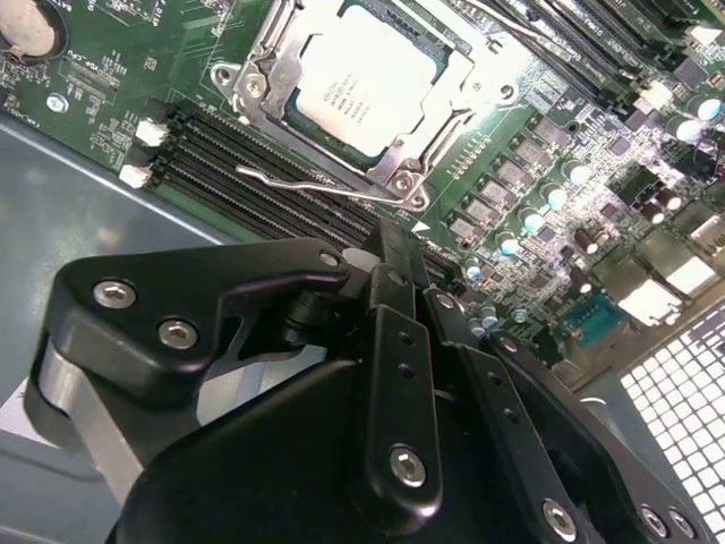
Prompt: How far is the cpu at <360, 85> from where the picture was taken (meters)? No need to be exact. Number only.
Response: 0.17

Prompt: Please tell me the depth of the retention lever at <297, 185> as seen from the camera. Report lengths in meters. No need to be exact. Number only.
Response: 0.20

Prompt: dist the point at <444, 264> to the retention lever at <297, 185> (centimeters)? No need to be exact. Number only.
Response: 8

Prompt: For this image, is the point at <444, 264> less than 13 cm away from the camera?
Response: Nope.

